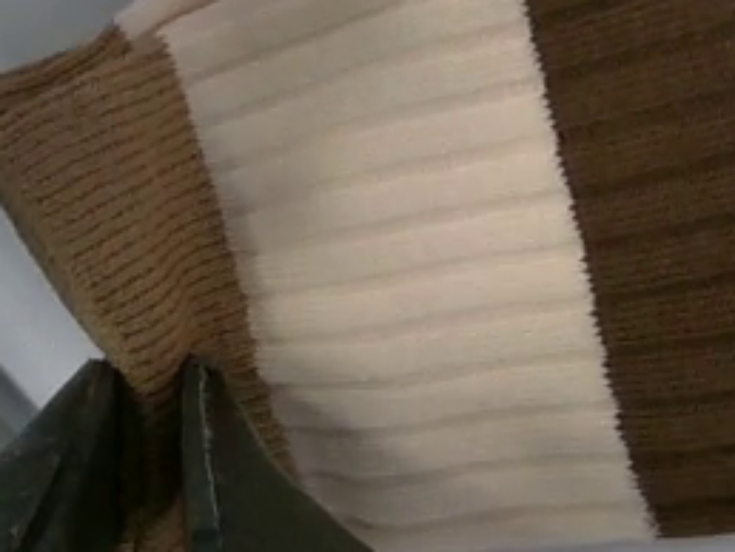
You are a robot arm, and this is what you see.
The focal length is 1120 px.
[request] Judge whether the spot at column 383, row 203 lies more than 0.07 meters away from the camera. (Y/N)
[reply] Y.
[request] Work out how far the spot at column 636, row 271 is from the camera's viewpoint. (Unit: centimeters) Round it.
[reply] About 13 centimeters.
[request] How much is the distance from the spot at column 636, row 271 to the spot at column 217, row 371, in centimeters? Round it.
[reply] The distance is about 5 centimeters.
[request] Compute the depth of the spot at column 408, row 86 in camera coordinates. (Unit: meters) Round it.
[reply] 0.13 meters, roughly.
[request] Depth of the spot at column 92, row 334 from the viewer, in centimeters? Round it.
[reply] It's about 14 centimeters away.
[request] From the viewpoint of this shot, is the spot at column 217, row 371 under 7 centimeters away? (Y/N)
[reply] N.
